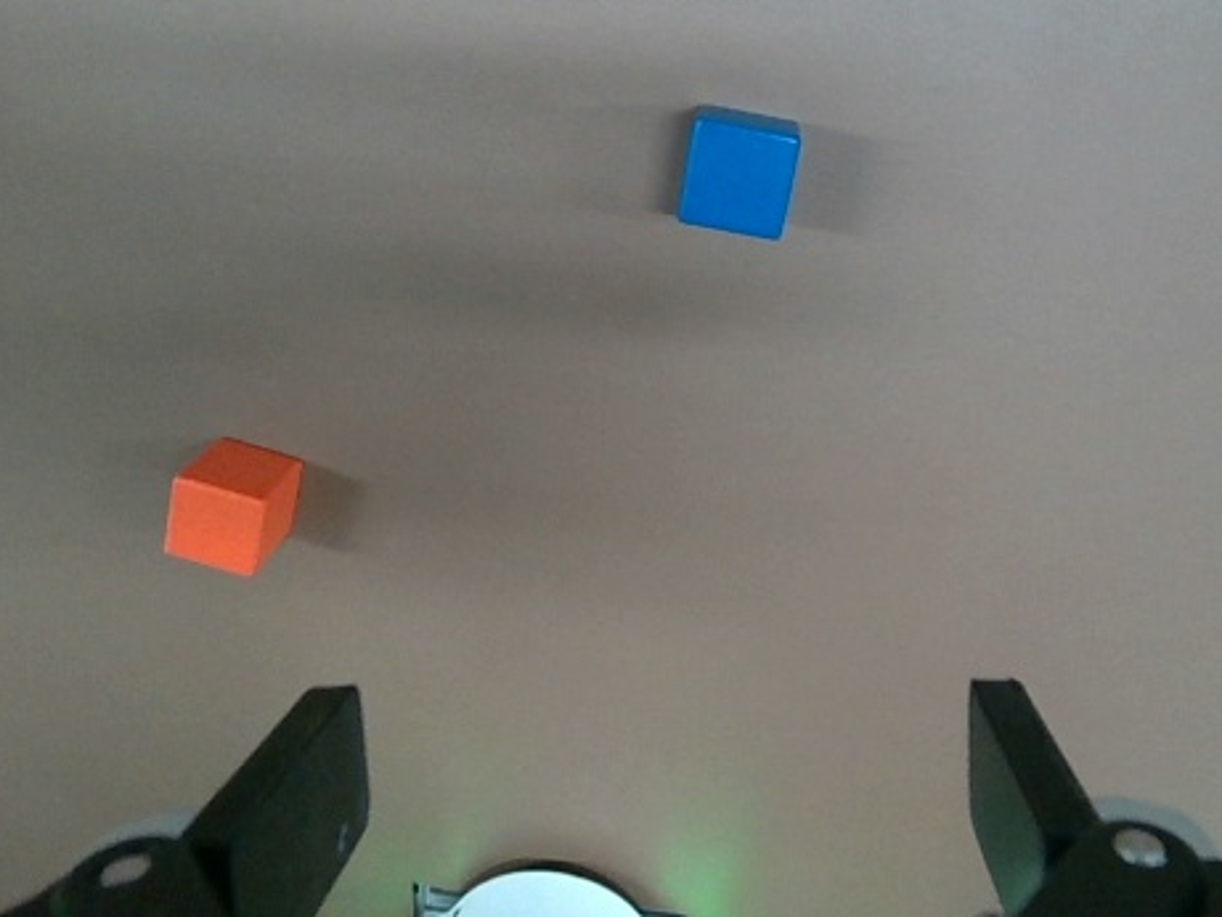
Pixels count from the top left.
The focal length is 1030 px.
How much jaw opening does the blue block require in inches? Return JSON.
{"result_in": 2.0}
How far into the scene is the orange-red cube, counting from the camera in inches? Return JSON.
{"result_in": 21.4}
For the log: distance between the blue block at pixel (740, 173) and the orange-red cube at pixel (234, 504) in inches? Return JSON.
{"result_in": 12.7}
